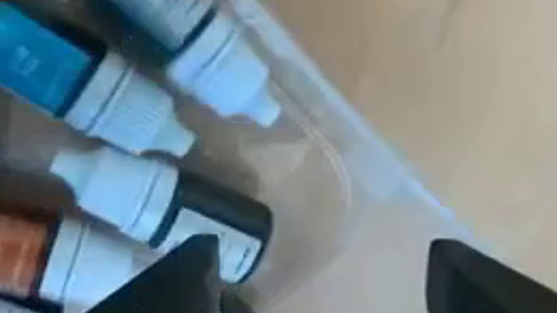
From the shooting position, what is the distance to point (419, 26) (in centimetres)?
16.2

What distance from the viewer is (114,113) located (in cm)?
13.8

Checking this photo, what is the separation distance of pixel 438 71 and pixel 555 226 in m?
0.056

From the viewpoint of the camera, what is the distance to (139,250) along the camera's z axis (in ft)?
0.489

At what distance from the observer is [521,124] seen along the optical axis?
0.174 m

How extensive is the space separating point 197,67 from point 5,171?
0.053 m

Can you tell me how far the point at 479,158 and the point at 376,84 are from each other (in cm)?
3.4

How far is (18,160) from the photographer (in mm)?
155

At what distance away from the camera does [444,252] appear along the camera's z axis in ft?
0.333

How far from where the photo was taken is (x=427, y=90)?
167mm

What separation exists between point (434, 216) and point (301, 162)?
3.8cm

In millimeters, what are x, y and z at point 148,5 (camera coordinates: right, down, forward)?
(-25, -30, 134)

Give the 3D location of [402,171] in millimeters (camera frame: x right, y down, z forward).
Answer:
(31, 4, 173)

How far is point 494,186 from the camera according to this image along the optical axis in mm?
178

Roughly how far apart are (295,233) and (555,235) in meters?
0.072

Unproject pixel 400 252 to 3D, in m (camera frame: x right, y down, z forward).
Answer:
(0.032, 0.025, 0.180)

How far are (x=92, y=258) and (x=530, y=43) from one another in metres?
0.114

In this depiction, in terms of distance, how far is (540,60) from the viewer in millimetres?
170
